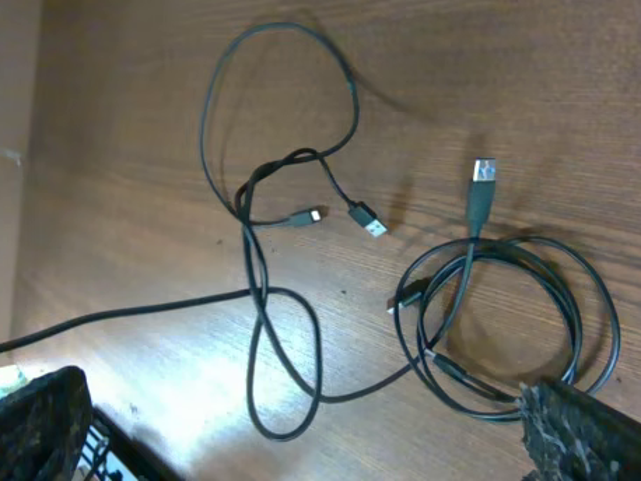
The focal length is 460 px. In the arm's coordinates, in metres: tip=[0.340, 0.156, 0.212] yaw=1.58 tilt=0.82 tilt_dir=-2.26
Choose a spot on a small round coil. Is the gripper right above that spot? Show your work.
Small round coil: pixel (608, 326)
Where the gripper would land: (553, 308)
Error right in the image ≈ 0.027 m
Error up in the image ≈ -0.008 m
Image right, in the arm's axes = (cos(yaw), sin(yaw)) = (cos(1.58), sin(1.58)) = (-0.009, 1.000)
Image up, in the arm's axes = (-sin(yaw), cos(yaw)) = (-1.000, -0.009)
Move = error right * image right + error up * image up = 0.027 * (-0.009, 1.000) + (-0.008) * (-1.000, -0.009) = (0.008, 0.027) m
Target = tip + move = (0.340, 0.156) + (0.008, 0.027) = (0.348, 0.183) m
Distance to move = sqrt(0.008^2 + 0.027^2) = 0.028 m
Lined up (within 0.02 m)? 0.028 >= 0.02, so no
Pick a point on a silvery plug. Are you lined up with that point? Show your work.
Silvery plug: pixel (482, 174)
Where the gripper would land: (553, 308)
Error right in the image ≈ -0.034 m
Error up in the image ≈ 0.080 m
Image right, in the arm's axes = (cos(yaw), sin(yaw)) = (cos(1.58), sin(1.58)) = (-0.009, 1.000)
Image up, in the arm's axes = (-sin(yaw), cos(yaw)) = (-1.000, -0.009)
Move = error right * image right + error up * image up = -0.034 * (-0.009, 1.000) + 0.080 * (-1.000, -0.009) = (-0.080, -0.035) m
Target = tip + move = (0.340, 0.156) + (-0.080, -0.035) = (0.260, 0.121) m
Distance to move = sqrt((-0.080)^2 + (-0.035)^2) = 0.087 m
Lined up (within 0.02 m)? 0.087 >= 0.02, so no
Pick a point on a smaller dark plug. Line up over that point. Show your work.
Smaller dark plug: pixel (368, 223)
Where the gripper would land: (553, 308)
Error right in the image ≈ -0.126 m
Error up in the image ≈ 0.055 m
Image right, in the arm's axes = (cos(yaw), sin(yaw)) = (cos(1.58), sin(1.58)) = (-0.009, 1.000)
Image up, in the arm's axes = (-sin(yaw), cos(yaw)) = (-1.000, -0.009)
Move = error right * image right + error up * image up = -0.126 * (-0.009, 1.000) + 0.055 * (-1.000, -0.009) = (-0.054, -0.126) m
Target = tip + move = (0.340, 0.156) + (-0.054, -0.126) = (0.286, 0.030) m
Distance to move = sqrt((-0.054)^2 + (-0.126)^2) = 0.137 m
Lined up before moving (within 0.02 m)? 0.137 >= 0.02, so no
